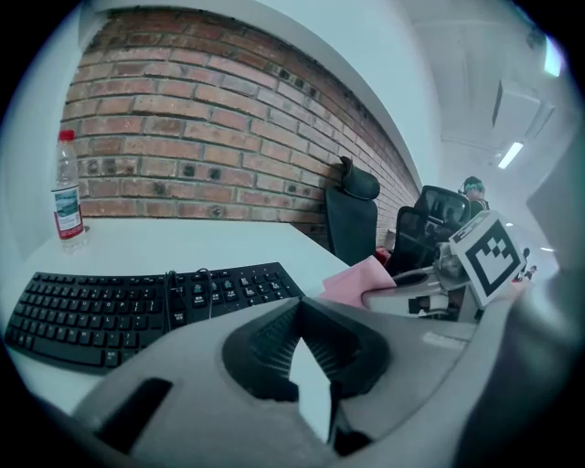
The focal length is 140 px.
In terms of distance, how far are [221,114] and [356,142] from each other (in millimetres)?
660

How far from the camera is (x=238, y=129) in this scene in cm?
35.1

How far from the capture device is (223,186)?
40.1cm

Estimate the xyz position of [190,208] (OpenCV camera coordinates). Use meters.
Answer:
(-0.333, -0.074, 0.368)

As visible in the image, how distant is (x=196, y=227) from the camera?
1.120 ft

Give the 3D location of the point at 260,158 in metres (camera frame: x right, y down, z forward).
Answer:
(-0.125, -0.253, 0.430)

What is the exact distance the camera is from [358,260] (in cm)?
60.9

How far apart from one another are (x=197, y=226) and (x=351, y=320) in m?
0.431

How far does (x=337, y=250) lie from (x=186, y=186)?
55.5cm

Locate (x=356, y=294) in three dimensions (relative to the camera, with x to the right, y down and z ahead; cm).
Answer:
(8.5, 8.9, 17.8)

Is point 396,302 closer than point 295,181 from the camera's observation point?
Yes

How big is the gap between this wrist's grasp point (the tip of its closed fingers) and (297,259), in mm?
218

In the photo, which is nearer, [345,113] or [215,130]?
[215,130]

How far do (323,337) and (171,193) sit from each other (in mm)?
493

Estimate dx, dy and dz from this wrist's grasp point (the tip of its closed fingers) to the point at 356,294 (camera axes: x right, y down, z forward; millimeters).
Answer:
(78, 36, 67)

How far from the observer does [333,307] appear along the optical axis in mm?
87

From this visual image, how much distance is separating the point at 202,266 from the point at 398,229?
1078 mm

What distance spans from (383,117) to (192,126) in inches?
34.55

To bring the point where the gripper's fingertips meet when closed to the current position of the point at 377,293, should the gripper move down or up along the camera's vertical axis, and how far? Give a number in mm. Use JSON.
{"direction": "down", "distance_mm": 25}

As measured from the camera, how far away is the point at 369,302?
0.157 metres

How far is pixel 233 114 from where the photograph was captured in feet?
1.059

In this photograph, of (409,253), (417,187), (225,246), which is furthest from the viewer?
(417,187)

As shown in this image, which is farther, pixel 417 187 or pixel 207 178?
pixel 417 187

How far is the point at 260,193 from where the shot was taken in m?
0.483

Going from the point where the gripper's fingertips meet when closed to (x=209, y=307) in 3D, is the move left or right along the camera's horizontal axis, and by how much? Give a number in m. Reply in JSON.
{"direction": "left", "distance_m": 0.104}

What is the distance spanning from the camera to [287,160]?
48.7 centimetres

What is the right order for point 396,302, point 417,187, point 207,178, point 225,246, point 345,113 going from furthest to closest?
point 417,187, point 345,113, point 207,178, point 225,246, point 396,302
